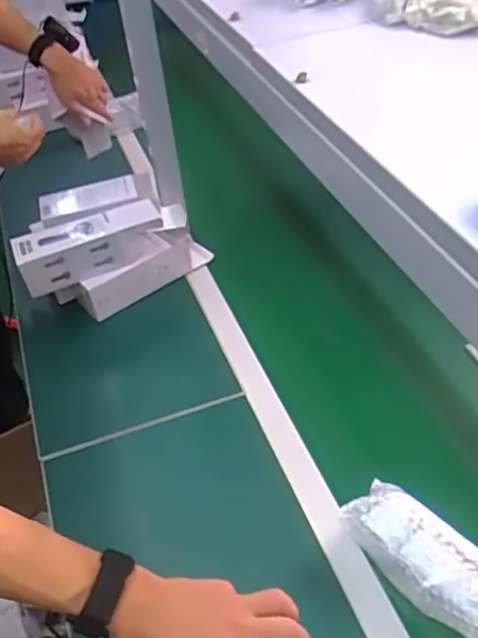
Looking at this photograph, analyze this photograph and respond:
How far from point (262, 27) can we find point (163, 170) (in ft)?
1.546

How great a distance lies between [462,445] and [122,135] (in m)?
1.063

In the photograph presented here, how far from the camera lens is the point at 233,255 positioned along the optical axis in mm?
1527

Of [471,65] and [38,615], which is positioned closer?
[471,65]

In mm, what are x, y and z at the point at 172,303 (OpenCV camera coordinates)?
(-113, -26, 1071)

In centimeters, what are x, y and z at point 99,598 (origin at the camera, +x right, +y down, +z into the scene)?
(-10.1, 20.1, 44.1)

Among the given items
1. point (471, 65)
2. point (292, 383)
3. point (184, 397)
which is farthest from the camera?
point (292, 383)

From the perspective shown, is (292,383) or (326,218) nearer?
(326,218)

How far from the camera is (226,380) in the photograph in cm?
92.3

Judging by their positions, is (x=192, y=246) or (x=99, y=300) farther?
(x=192, y=246)

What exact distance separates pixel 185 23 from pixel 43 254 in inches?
15.62

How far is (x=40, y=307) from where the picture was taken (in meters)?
1.057

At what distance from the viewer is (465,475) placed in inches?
36.25

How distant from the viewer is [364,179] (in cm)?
44.3

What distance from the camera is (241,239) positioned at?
4.909ft

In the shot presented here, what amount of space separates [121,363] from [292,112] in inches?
22.17

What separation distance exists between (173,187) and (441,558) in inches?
28.87

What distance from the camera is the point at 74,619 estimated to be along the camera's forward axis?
0.439 meters

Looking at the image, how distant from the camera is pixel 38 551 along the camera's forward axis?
1.452ft

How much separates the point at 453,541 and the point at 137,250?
0.639 metres

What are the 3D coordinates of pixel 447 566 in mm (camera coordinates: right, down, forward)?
(215, 254, 643)

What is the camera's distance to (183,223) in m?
1.104

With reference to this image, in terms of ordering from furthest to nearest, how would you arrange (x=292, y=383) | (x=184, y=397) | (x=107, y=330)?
(x=292, y=383) → (x=107, y=330) → (x=184, y=397)
